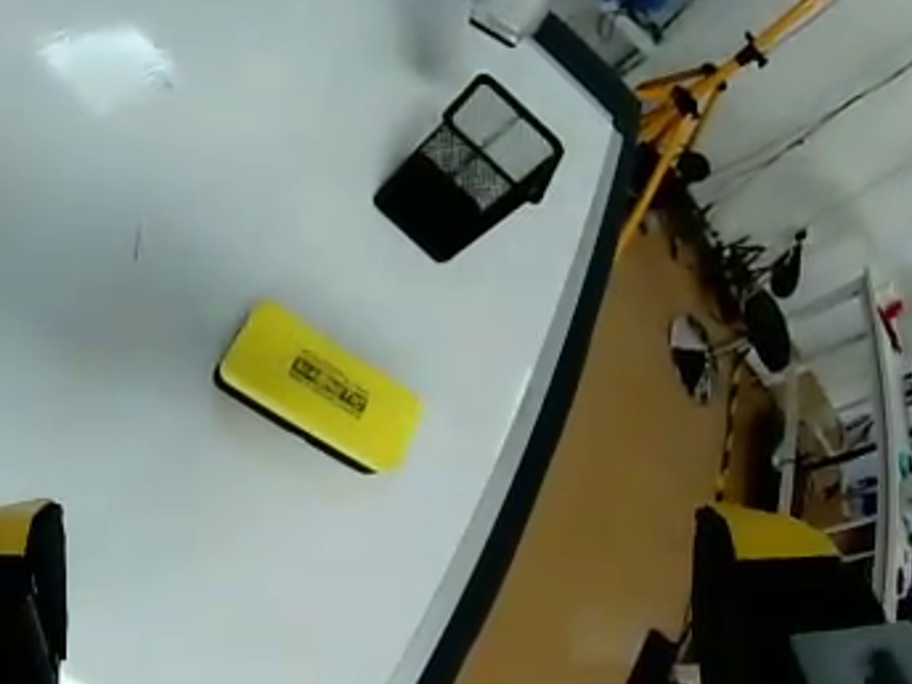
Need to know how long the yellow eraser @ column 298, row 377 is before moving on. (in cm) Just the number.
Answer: 10.5
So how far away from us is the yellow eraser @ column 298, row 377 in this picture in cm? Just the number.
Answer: 27.9
